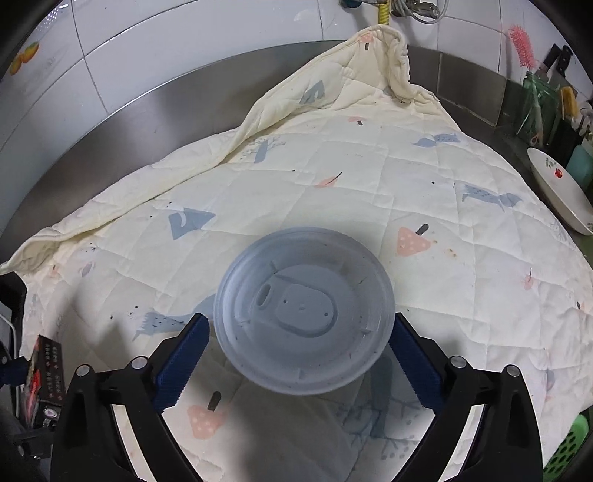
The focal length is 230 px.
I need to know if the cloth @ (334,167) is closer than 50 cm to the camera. yes
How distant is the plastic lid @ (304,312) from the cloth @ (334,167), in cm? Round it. 14 cm
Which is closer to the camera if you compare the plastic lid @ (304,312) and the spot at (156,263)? the plastic lid @ (304,312)
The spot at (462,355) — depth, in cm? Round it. 10 cm
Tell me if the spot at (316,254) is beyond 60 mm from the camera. yes
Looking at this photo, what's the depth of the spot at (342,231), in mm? 158 mm
